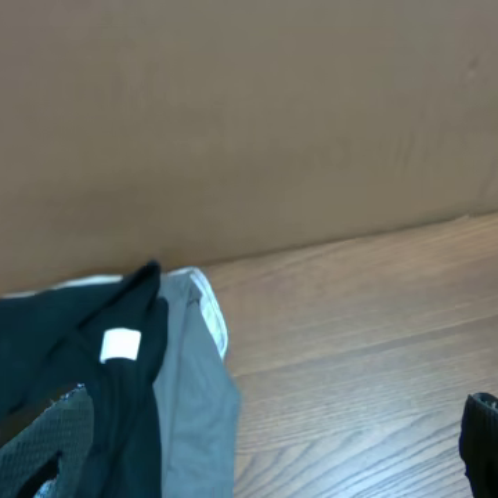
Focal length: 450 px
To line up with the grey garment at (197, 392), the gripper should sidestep left.
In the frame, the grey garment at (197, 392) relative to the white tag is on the right.
